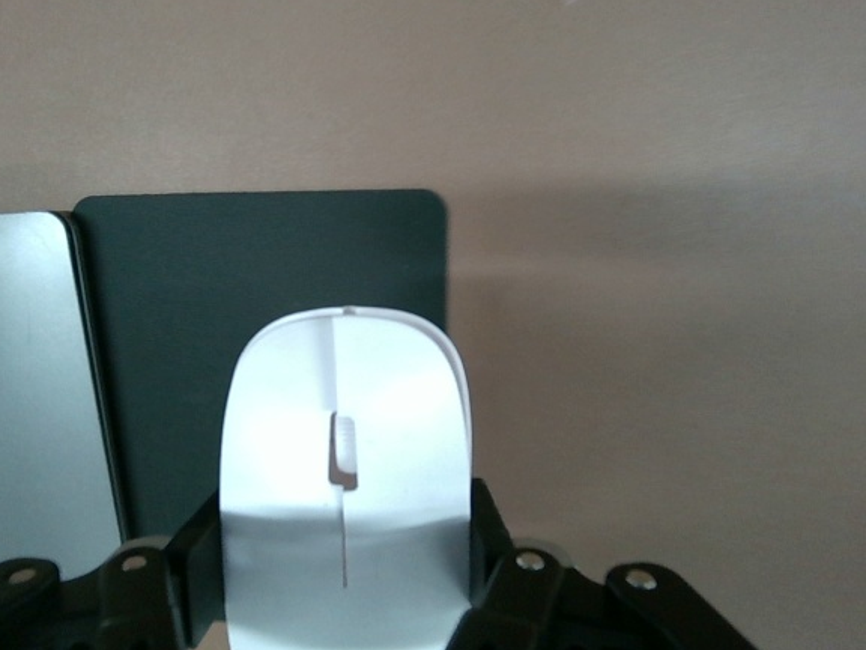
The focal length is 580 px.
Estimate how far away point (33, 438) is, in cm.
26.3
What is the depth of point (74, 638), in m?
0.102
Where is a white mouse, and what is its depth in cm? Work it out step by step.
Location: (346, 437)
Opposite edges: (220, 483), (468, 483)
Size in pixels = 468 - 220 = 248 px
True size ≈ 5.5 cm
Distance = focal length × true size / size in pixels = 580 × 5.5 / 248 = 12.9 cm
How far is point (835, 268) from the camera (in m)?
0.249
